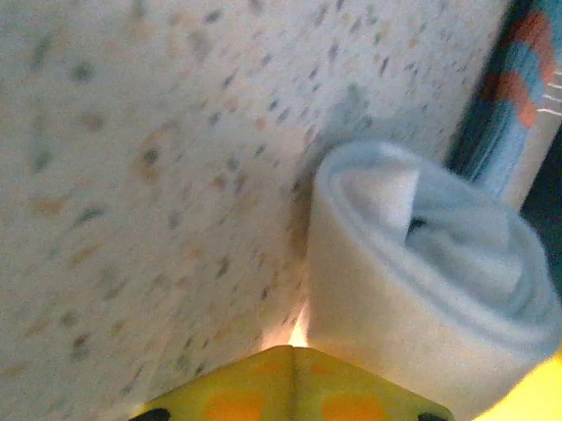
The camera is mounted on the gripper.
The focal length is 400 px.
**Question:** Point (32, 319) and point (315, 149): which is further from the camera?
**Answer:** Point (315, 149).

**Question:** Which is closest to the camera between point (149, 0) and point (524, 107)?
**Answer:** Point (149, 0).

**Question:** I want to know how far point (461, 286) is from the camera.
**Answer:** 7.9 centimeters.

**Question:** What's the distance to point (363, 189) from the camera position?
**Answer:** 7.4 centimeters.

